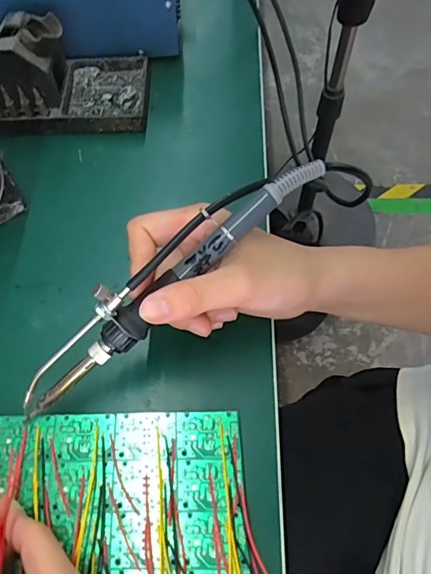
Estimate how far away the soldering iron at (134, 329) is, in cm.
23.9
